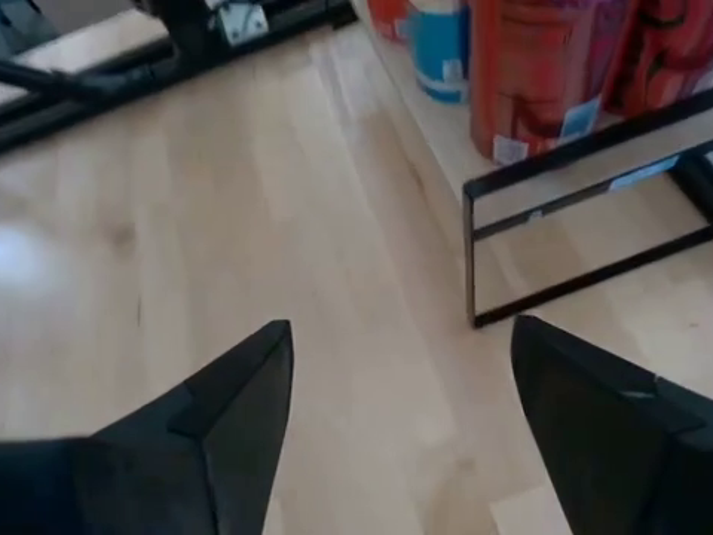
> I want the one farther from the camera, the cans at (550, 60) or the spot at pixel (149, 373).
spot at pixel (149, 373)
> Next: depth of the spot at pixel (520, 45) minus depth of the spot at pixel (164, 407). In m, please. Just the number.
0.125
> Is the spot at pixel (269, 119) farther from the camera than the spot at pixel (318, 269)? Return a boolean.
true
> Checking: how far is the spot at pixel (342, 238) from my camera right now, in m? Just the number.
0.445
> Using depth, how far is the cans at (550, 60) from the spot at pixel (149, 373), in m? Just the number.
0.390
> What's the distance to the spot at pixel (226, 483) from the camera position, in m? Just the number.
0.065
> What's the 3D distance the spot at pixel (342, 238) to the spot at pixel (318, 269), in m? Just the number.
0.037
